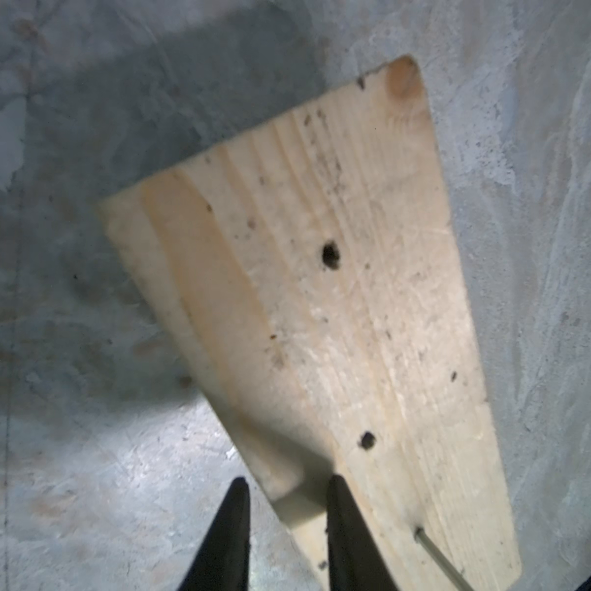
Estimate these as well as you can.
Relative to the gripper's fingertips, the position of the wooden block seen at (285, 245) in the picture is higher.
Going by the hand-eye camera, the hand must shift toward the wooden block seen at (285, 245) up.
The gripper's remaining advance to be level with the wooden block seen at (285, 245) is 0.3 inches.
